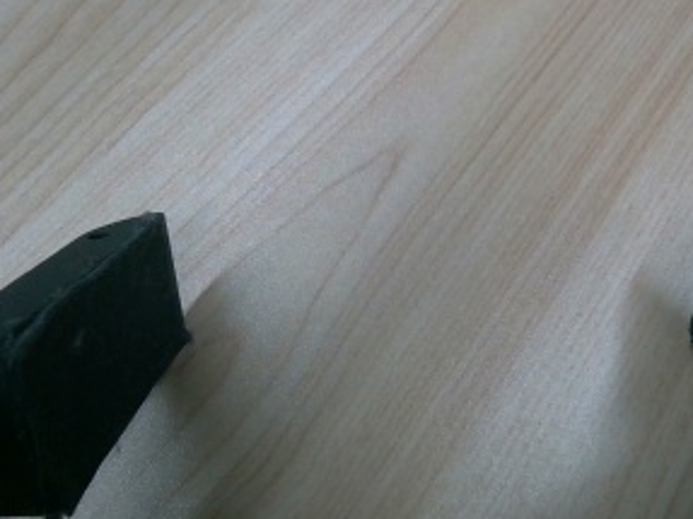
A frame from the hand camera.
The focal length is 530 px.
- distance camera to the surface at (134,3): 12.8 cm
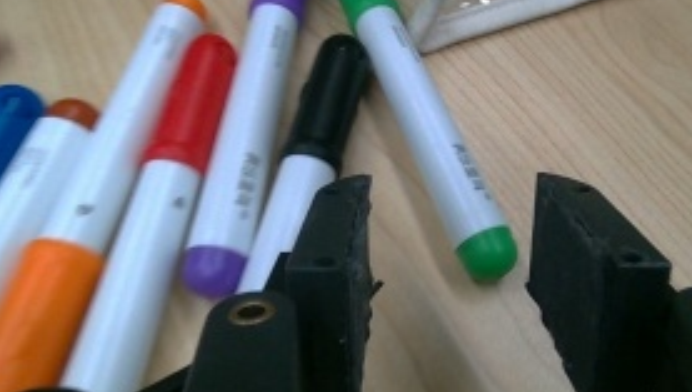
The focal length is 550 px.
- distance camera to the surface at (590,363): 7.3 cm
